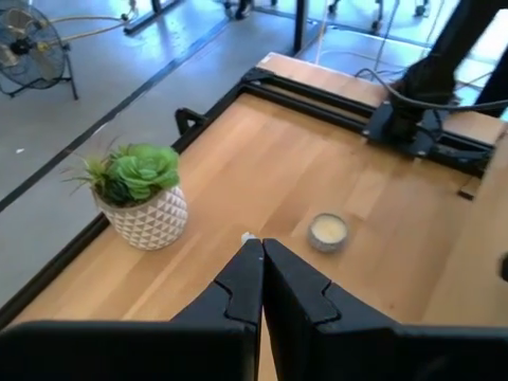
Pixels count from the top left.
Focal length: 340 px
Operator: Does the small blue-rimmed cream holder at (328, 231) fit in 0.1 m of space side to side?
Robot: yes
